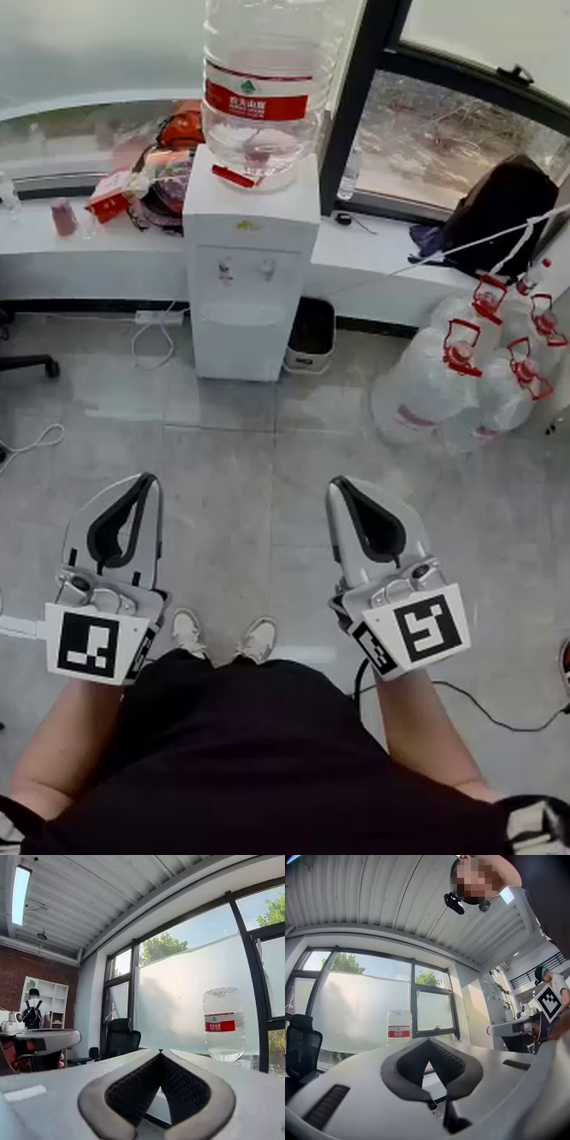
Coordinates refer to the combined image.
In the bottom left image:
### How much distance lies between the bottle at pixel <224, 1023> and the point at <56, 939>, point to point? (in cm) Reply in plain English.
The distance is about 364 centimetres.

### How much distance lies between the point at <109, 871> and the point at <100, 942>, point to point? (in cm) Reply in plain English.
The distance is about 148 centimetres.

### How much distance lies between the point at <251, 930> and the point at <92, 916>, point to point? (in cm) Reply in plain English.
The distance is about 245 centimetres.

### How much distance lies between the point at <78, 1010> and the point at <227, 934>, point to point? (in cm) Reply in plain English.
The distance is about 333 centimetres.

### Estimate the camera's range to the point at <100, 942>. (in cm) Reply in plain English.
The point at <100, 942> sits about 256 centimetres away.

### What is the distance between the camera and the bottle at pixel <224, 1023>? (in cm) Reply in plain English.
Roughly 61 centimetres from the viewpoint.

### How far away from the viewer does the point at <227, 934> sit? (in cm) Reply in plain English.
It's roughly 113 centimetres from the lens.

